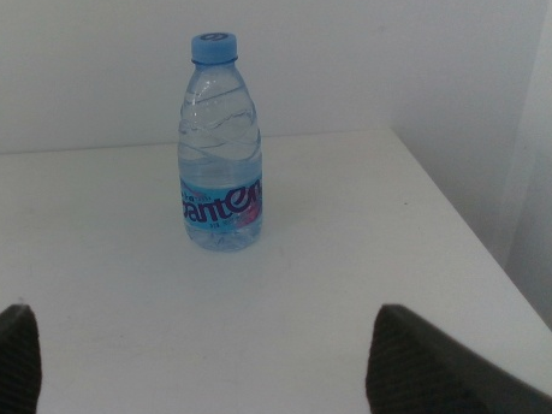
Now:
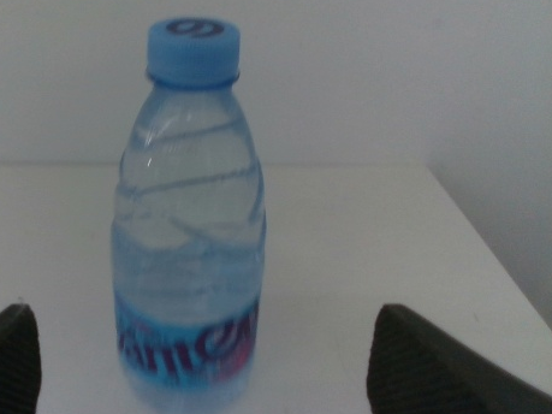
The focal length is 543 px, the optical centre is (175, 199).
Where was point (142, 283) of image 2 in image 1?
[196, 169]
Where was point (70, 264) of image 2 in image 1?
[148, 194]
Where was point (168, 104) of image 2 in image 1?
[203, 75]
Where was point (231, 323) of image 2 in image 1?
[244, 189]
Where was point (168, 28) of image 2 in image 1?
[201, 38]
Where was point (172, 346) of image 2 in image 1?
[213, 202]
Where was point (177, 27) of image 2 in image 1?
[205, 37]
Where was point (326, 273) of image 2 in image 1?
[311, 189]
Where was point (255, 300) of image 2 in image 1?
[258, 179]
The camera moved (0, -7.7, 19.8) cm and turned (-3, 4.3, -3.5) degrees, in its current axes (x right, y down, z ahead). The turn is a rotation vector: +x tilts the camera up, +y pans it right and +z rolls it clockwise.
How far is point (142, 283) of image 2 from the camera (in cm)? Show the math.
In image 1: (196, 169)
Lens distortion: small
Without the rotation = (196, 169) rotated by (3, -4.3, 3.5) degrees = (158, 140)
Parallax in y = 140 - 283 = -143 px
Pixels from centre = 140 - 199 = -59 px
Depth = (focal length · move down - pixels from centre · move ahead) / parallax = (543 · (-7.7) - (-59) · 19.8) / (-143) = (-4181.1 - (-1168.2)) / (-143) = -3012.9 / (-143) = 21.1 cm
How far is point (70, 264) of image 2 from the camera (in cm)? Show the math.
In image 1: (148, 194)
Lens distortion: small
Without the rotation = (148, 194) rotated by (3, -4.3, 3.5) degrees = (108, 162)
Parallax in y = 162 - 264 = -102 px
Pixels from centre = 162 - 199 = -37 px
Depth = (focal length · move down - pixels from centre · move ahead) / parallax = (543 · (-7.7) - (-37) · 19.8) / (-102) = (-4181.1 - (-732.6)) / (-102) = -3448.5 / (-102) = 33.8 cm
